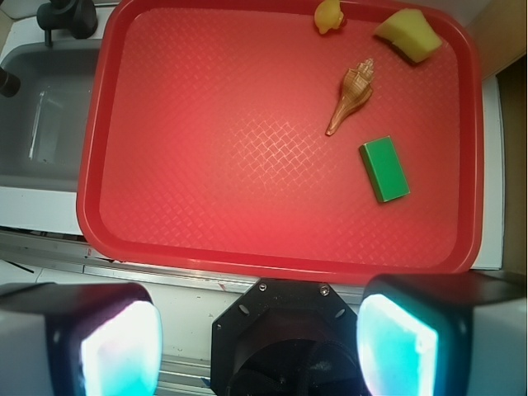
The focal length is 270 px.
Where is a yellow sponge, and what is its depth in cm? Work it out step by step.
Pixel: (408, 35)
Edge pixels: (394, 48), (428, 23)
Size in pixels = sqrt((428 - 394)^2 + (48 - 23)^2) = 42 px
Physical size ≈ 4.1 cm
Distance from the camera = focal length * physical size / size in pixels = 270 * 4.1 / 42 = 26.4 cm
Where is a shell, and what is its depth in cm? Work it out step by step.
Pixel: (354, 94)
Edge pixels: (340, 94), (364, 102)
Size in pixels = sqrt((364 - 340)^2 + (102 - 94)^2) = 25 px
Physical size ≈ 2.5 cm
Distance from the camera = focal length * physical size / size in pixels = 270 * 2.5 / 25 = 27.0 cm
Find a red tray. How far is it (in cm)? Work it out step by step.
Pixel: (207, 248)
Edge pixels: (85, 142), (482, 142)
Size in pixels = 482 - 85 = 397 px
Physical size ≈ 41.6 cm
Distance from the camera = focal length * physical size / size in pixels = 270 * 41.6 / 397 = 28.3 cm
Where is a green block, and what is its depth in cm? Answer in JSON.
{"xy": [385, 169], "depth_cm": 26.6}
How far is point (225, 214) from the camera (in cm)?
28.1
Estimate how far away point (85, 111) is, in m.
0.30
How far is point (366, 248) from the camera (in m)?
0.27
